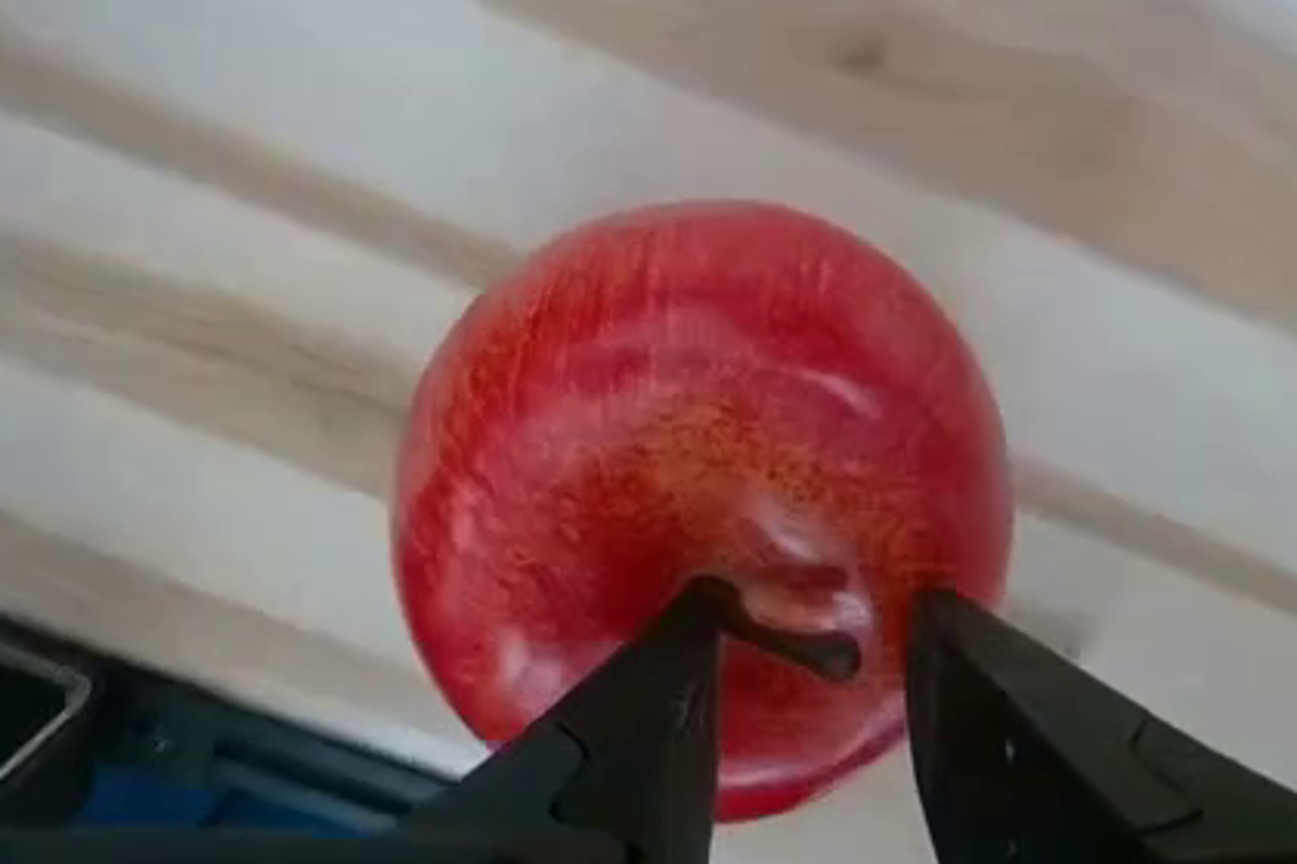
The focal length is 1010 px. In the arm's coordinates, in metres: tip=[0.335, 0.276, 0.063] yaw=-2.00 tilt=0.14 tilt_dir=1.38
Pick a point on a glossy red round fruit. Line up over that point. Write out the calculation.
Glossy red round fruit: at (707, 472)
Going straight down, the gripper lands at: (818, 631)
Error right in the image ~ -0.012 m
Error up in the image ~ 0.019 m
Image right, in the arm's axes = (cos(yaw), sin(yaw)) = (cos(-2.00), sin(-2.00)) = (-0.416, -0.909)
Image up, in the arm's axes = (-sin(yaw), cos(yaw)) = (0.909, -0.416)
Move = error right * image right + error up * image up = -0.012 * (-0.416, -0.909) + 0.019 * (0.909, -0.416) = (0.022, 0.003) m
New position = tip + move = (0.335, 0.276) + (0.022, 0.003) = (0.357, 0.279) m
Distance to move = sqrt(0.022**2 + 0.003**2) = 0.022 m
Already lined up (within 0.02 m)? 0.022 >= 0.02, so no
